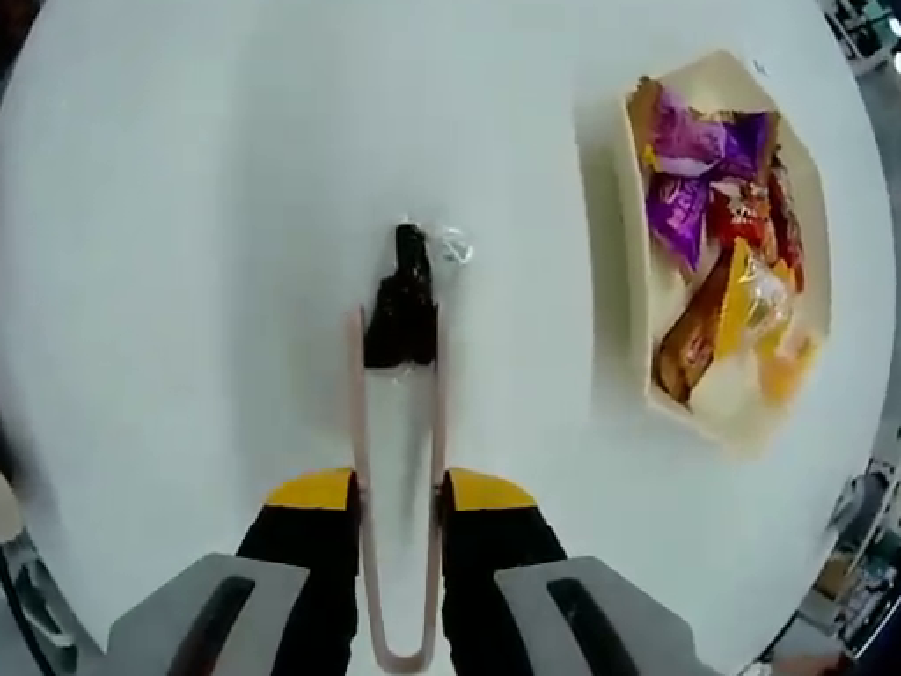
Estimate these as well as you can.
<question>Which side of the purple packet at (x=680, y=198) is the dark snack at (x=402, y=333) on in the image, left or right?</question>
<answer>left</answer>
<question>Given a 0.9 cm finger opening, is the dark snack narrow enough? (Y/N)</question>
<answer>N</answer>
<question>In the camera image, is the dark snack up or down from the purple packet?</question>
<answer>down</answer>
